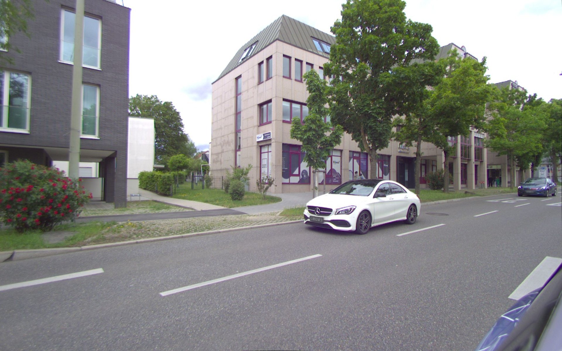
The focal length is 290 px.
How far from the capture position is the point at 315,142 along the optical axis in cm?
1269

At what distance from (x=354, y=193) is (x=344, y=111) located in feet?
32.6

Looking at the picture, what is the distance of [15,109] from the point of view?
13241 millimetres

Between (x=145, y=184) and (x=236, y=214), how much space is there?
2240 cm

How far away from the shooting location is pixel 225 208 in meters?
13.8

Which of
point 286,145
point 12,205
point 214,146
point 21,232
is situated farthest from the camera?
point 214,146

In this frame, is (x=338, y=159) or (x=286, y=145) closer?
(x=286, y=145)

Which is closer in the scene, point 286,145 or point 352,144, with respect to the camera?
point 286,145

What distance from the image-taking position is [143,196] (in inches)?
961

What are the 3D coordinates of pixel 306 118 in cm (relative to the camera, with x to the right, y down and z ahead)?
(127, -221, 1248)

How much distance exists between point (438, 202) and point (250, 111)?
15.4 metres

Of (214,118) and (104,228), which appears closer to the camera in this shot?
(104,228)

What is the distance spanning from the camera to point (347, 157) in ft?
84.5

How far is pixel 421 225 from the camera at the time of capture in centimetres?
904

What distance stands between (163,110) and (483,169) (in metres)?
50.6

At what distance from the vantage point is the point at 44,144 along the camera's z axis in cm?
1354

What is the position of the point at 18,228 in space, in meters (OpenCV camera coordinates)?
(-5.89, 1.23, 6.61)

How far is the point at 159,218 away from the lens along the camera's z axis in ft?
34.2

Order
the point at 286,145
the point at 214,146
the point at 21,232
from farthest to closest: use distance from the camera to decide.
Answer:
the point at 214,146
the point at 286,145
the point at 21,232

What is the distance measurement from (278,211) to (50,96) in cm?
1195

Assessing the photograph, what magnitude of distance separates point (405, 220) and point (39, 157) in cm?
1704

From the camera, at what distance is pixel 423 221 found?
9.50m

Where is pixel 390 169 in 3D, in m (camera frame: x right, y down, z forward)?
(11.70, -0.23, 30.16)
